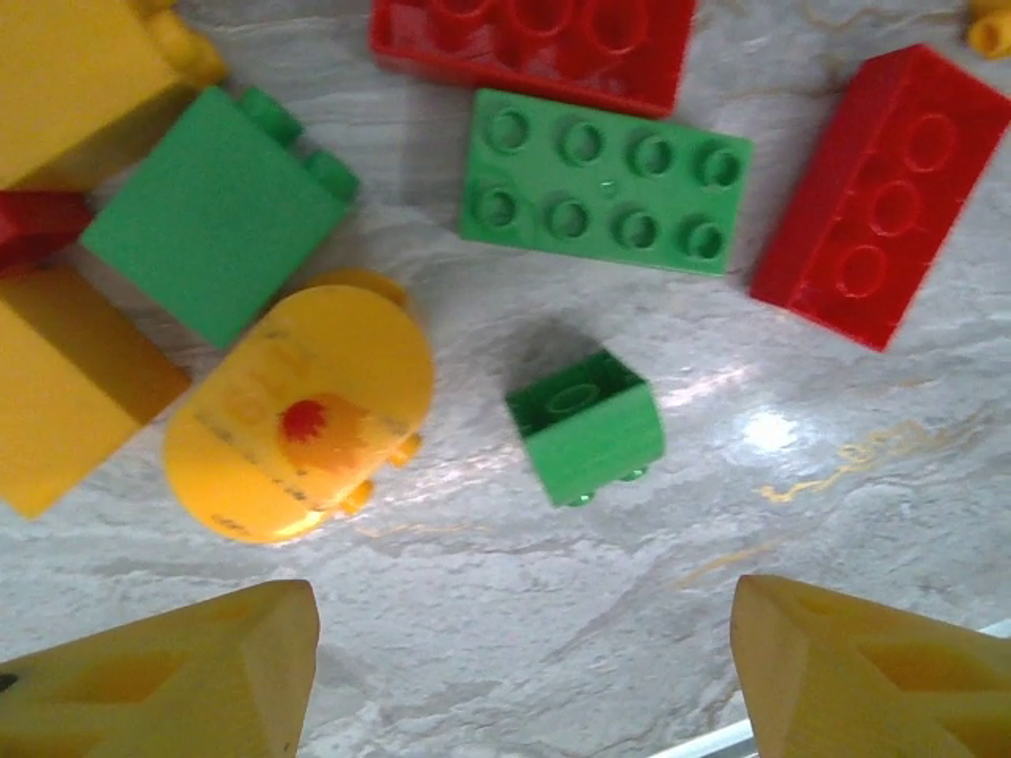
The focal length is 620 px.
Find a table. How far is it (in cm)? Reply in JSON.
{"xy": [474, 632], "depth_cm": 18.7}
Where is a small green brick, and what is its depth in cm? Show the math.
Pixel: (585, 422)
Endpoints: (529, 456), (653, 396)
Apparent size = sqrt((653 - 529)**2 + (456 - 396)**2) = 138 px
Real size ~ 3.1 cm
Distance = focal length * real size / apparent size = 620 * 3.1 / 138 = 13.9 cm
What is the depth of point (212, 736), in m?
0.064
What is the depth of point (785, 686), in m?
0.076
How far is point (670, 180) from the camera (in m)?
0.138
